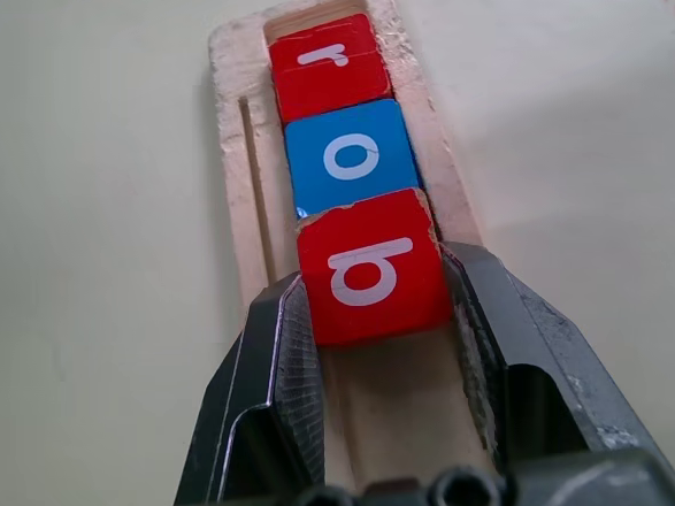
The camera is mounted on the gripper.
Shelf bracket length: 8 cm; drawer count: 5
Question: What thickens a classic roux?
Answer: Flour cooked in fat

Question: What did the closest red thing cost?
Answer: Unknown

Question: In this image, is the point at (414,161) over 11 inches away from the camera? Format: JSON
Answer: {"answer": false}

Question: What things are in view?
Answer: Letter tiles, a tray, gripper jaws, pale surface

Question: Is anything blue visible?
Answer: Yes

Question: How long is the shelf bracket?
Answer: 8 cm

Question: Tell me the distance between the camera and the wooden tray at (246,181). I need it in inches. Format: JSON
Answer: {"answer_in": 5.0}

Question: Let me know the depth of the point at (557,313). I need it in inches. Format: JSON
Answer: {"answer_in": 2.7}

